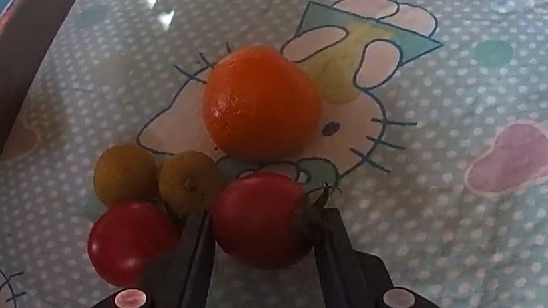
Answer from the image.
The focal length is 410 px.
**Question:** If the small brown fruit at (124, 174) were slid straight up to the top edge of the photo, would it still be in the right half?
**Answer:** no

**Question:** To protect a centred gripper from the small brown fruit at (124, 174), on which side should a bumper pad go, left or right?
**Answer:** left

